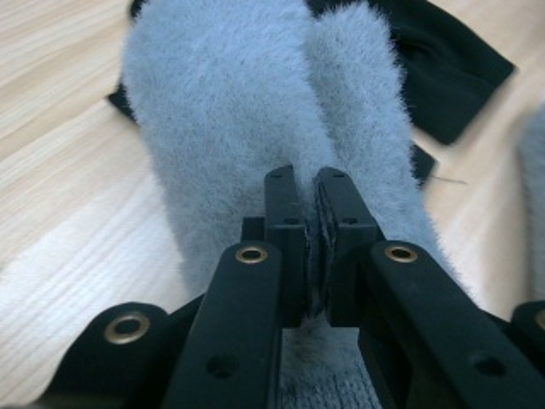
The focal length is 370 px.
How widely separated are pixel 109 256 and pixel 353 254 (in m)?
0.147

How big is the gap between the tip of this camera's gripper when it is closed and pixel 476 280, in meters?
0.134

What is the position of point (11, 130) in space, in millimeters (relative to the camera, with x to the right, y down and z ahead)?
(-151, -43, 215)

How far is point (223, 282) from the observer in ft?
0.225

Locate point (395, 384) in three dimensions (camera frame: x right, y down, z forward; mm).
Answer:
(23, 33, 67)

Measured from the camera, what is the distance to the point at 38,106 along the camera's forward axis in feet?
0.732

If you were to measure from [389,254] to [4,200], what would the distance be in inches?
8.18

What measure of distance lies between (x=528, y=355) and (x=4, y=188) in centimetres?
23.7

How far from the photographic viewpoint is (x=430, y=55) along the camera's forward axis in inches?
9.35

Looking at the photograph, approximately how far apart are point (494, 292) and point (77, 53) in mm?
288

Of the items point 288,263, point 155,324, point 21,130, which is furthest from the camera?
point 21,130

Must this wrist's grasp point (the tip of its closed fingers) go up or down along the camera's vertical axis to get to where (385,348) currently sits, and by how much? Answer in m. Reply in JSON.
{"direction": "down", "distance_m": 0.027}

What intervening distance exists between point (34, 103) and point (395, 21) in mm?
235

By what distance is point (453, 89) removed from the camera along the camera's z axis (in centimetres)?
22.4

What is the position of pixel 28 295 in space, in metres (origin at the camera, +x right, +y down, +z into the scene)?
(-0.118, 0.044, 0.180)

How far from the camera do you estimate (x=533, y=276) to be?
0.637ft

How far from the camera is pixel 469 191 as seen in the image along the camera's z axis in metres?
0.216

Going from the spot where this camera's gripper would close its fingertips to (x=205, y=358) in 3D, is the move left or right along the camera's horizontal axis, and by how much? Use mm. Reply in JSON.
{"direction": "left", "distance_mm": 21}

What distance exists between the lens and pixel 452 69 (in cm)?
23.2

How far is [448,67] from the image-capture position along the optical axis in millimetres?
233

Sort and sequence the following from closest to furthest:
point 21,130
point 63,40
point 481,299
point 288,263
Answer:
point 288,263
point 481,299
point 21,130
point 63,40

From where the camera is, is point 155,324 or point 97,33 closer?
point 155,324

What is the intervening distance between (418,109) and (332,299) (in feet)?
0.569

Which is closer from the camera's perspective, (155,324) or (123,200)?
(155,324)

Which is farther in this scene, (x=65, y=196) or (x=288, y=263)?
(x=65, y=196)

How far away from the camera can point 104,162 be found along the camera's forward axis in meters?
0.211

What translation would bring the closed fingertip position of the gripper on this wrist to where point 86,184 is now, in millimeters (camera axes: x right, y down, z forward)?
(-114, -13, 93)
